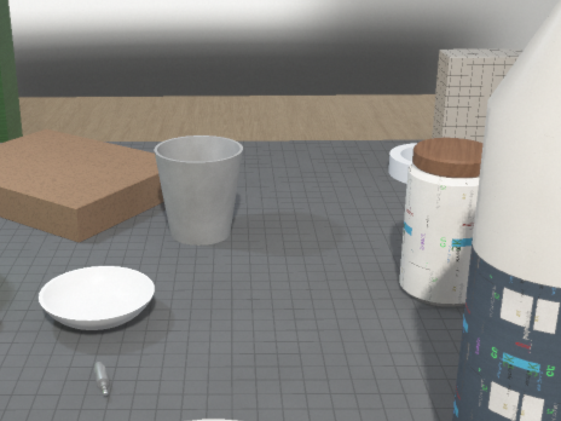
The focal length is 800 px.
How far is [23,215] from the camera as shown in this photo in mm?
834

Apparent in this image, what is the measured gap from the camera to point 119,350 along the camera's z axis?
2.028 feet

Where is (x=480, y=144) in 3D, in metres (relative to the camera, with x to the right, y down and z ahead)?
(0.168, -0.056, 0.686)

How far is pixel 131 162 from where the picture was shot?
91.8 cm

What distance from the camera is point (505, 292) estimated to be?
1.350 feet

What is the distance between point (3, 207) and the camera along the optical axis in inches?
33.41

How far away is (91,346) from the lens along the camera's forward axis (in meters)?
0.622

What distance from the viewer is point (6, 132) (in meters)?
2.023

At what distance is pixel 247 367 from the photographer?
23.69 inches

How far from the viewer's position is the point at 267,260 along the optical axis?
0.772m
